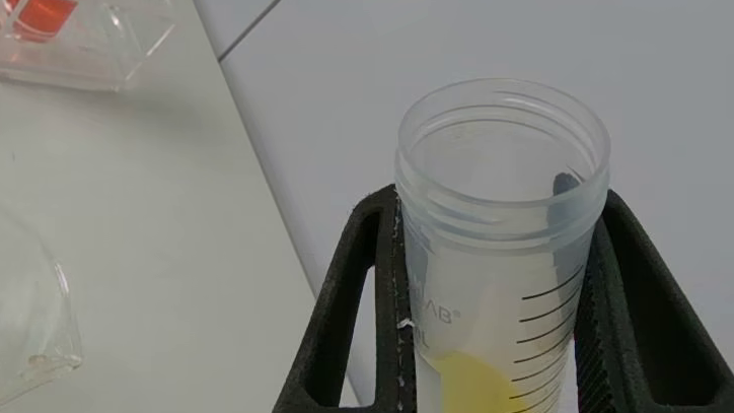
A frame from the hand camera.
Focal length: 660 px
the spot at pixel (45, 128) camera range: 38.9 centimetres
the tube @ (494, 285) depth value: 10.3 centimetres
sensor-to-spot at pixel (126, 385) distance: 34.3 centimetres
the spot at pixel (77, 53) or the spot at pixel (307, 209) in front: The spot at pixel (77, 53)
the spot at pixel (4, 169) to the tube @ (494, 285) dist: 33.0 centimetres
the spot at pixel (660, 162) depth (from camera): 33.4 centimetres
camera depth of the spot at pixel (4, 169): 35.9 centimetres
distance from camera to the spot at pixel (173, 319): 38.2 centimetres
